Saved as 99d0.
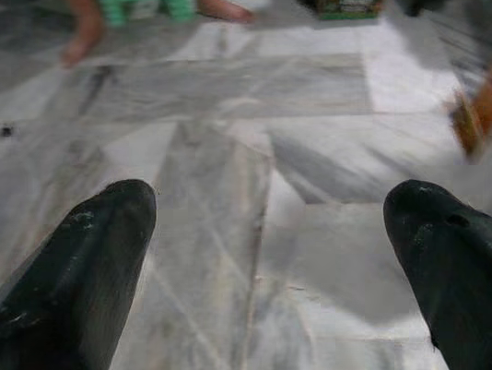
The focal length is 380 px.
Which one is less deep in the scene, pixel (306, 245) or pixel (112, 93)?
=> Pixel (306, 245)
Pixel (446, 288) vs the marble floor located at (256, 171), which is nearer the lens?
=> Pixel (446, 288)
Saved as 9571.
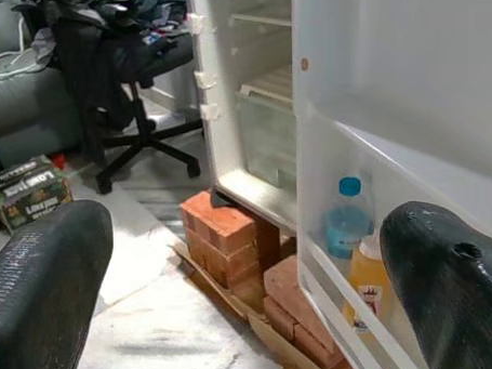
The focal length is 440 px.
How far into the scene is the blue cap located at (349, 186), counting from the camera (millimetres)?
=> ~588 millimetres
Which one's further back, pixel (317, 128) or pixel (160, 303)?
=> Pixel (160, 303)
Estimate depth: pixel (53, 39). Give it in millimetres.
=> ~1272 millimetres
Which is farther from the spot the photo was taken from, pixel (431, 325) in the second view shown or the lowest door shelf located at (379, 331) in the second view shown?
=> The lowest door shelf located at (379, 331) in the second view shown
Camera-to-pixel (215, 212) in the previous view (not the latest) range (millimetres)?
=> ~901 millimetres
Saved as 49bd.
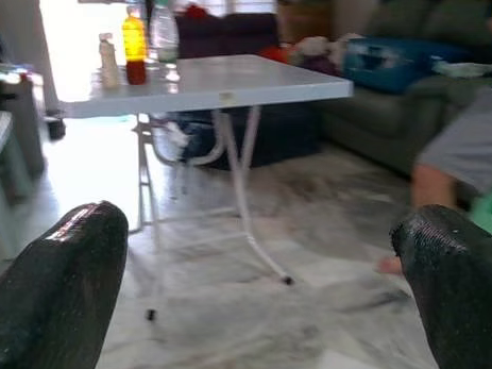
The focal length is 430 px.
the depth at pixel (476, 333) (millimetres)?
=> ~73 millimetres
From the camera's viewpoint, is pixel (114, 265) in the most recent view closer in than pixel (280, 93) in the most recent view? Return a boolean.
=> True
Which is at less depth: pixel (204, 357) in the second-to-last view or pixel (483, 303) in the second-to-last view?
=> Pixel (483, 303) in the second-to-last view
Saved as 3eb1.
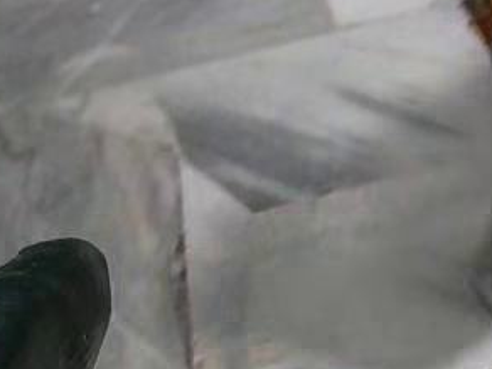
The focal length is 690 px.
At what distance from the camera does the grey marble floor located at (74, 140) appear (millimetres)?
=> ~1024 millimetres
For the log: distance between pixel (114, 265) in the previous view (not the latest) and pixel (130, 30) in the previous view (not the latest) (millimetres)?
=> ~1083 millimetres
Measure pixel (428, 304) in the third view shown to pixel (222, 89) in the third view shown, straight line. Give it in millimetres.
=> ~1027 millimetres
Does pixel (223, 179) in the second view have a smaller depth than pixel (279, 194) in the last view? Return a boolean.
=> False
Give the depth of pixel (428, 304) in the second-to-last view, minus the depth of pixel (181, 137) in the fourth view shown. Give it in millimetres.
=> -915 millimetres
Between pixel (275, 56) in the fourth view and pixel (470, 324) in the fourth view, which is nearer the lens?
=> Pixel (470, 324) in the fourth view
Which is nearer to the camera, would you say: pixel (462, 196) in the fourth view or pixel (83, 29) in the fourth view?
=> Pixel (462, 196) in the fourth view
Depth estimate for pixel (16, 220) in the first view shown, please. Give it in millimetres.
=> ~930 millimetres
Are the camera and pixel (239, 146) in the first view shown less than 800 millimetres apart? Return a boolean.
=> False
